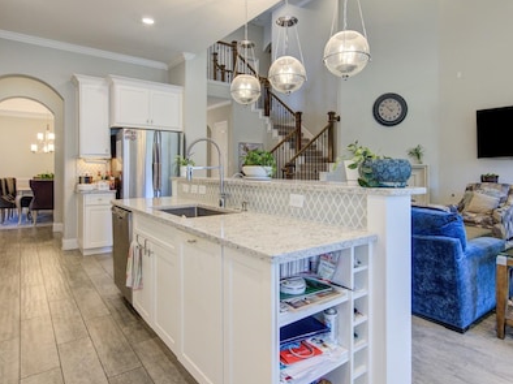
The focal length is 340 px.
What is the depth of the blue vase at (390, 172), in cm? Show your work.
Edge pixels: (362, 172), (412, 172)
Physical span ≈ 24.3 cm
Span in the image = 412 − 362 = 50 px
Distance = focal length × physical span ÷ span in the image = 340 × 24.3 ÷ 50 = 165.2 cm
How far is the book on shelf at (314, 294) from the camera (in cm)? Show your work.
Edge pixels: (279, 307), (340, 288)
Physical span ≈ 28.6 cm
Span in the image = √((340 − 279)² + (307 − 288)²) = 64 px
Distance = focal length × physical span ÷ span in the image = 340 × 28.6 ÷ 64 = 151.9 cm
